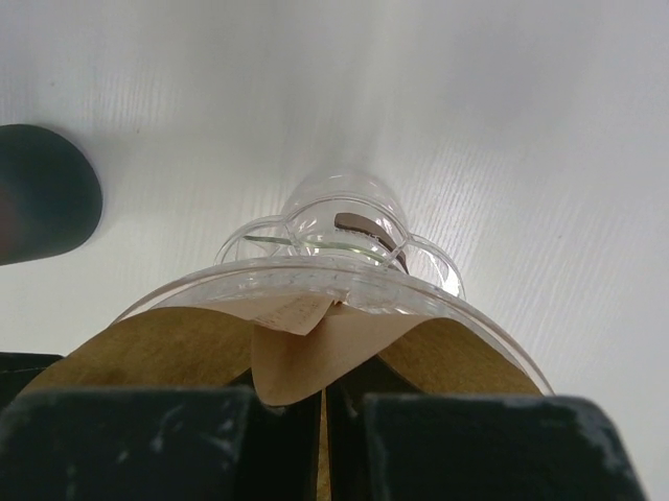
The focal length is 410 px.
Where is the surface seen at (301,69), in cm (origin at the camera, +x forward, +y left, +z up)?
(25.1, 2.0, 11.4)

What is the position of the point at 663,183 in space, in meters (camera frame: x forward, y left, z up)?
(0.259, -0.210, 0.045)

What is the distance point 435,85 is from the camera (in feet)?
0.818

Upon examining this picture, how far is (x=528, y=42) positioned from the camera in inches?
9.41

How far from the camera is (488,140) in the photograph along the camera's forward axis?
0.845 ft

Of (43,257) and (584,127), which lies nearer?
(584,127)

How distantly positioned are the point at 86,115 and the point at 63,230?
7.7cm

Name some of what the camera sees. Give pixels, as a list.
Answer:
- coffee filter (315, 356)
- dripper (345, 273)

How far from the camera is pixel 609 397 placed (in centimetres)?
31.0

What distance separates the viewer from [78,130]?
0.889 feet

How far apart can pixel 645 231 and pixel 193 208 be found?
30.5 centimetres

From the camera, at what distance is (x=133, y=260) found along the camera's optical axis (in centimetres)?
29.8

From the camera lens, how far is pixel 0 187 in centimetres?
21.3

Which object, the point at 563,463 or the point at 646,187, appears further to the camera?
the point at 646,187

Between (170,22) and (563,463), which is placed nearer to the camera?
(563,463)

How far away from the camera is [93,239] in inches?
11.57

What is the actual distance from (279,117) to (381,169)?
0.240 ft

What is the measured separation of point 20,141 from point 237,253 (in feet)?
0.485
